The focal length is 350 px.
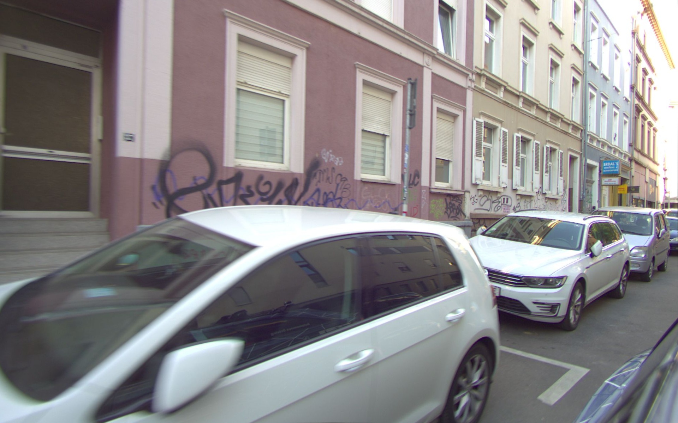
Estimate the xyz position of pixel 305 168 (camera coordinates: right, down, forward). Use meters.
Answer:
(-0.52, -0.66, 6.19)

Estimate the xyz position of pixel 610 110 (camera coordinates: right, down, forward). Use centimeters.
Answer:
(1528, -514, 1938)

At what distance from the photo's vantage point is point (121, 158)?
441 centimetres

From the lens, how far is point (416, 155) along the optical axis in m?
8.24

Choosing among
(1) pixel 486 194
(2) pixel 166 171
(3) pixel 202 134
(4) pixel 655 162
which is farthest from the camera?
(4) pixel 655 162

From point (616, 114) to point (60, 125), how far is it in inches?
1009

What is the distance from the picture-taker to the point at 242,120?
5.70 metres

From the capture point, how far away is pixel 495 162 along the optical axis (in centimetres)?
1114

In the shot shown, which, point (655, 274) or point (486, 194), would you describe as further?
point (486, 194)

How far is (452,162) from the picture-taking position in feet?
31.9

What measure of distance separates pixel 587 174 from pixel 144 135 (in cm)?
1873

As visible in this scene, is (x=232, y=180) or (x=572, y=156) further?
(x=572, y=156)

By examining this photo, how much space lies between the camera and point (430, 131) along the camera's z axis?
852 centimetres

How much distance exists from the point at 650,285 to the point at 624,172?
57.3ft

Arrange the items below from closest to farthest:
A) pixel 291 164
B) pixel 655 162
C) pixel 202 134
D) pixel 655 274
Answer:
pixel 202 134 < pixel 291 164 < pixel 655 274 < pixel 655 162

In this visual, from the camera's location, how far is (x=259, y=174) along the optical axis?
563 cm

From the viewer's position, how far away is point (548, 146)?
1341 centimetres

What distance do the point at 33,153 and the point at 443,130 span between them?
842 centimetres

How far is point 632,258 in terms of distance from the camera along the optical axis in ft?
21.5

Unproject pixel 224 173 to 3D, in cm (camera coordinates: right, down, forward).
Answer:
(-164, -49, 521)

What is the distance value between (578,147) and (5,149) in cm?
1895

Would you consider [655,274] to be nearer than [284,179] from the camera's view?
No

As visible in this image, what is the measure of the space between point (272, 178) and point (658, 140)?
127 ft
